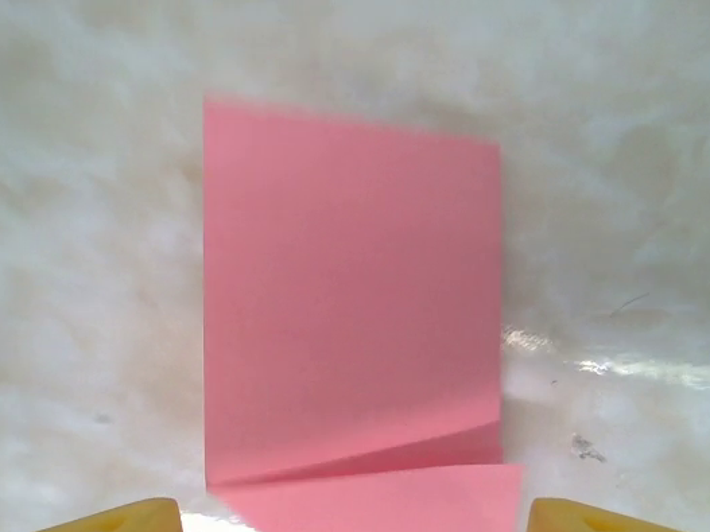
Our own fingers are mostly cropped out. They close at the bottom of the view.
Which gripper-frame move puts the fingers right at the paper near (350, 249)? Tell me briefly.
0.0 in to the left, 0.6 in up and 4.4 in forward.

